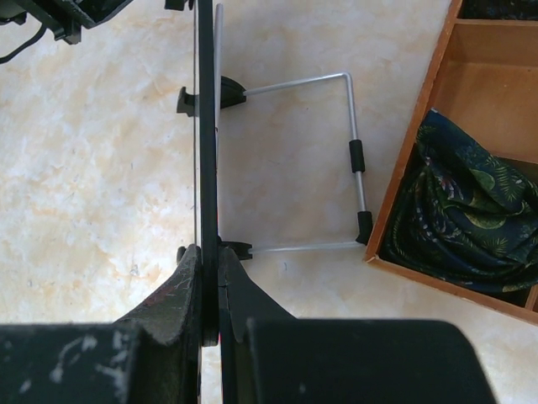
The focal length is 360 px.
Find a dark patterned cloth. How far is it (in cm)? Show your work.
Location: (478, 231)
Opposite edges: (466, 287), (509, 165)
Size in pixels = √((509 − 466)² + (287 − 165)²) = 129 px
Real size ≈ 7.3 cm
Depth = focal length × real size / size in pixels = 360 × 7.3 / 129 = 20.4 cm
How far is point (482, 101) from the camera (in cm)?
26.3
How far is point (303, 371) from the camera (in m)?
0.032
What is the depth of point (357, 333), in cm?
3.4
